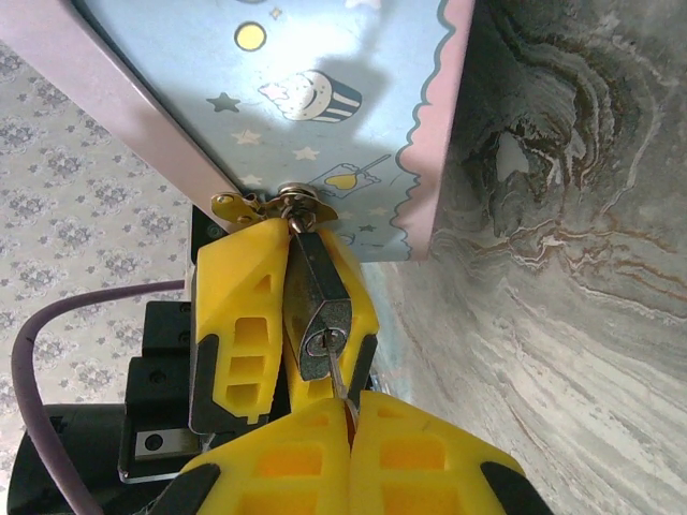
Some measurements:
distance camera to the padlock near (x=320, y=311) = 10.7 centimeters
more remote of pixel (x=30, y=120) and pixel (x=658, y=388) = Pixel (x=30, y=120)
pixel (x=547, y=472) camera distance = 16.4 centimeters
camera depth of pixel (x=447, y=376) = 26.3 centimeters
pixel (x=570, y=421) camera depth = 14.4 centimeters
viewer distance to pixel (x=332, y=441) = 7.0 centimeters
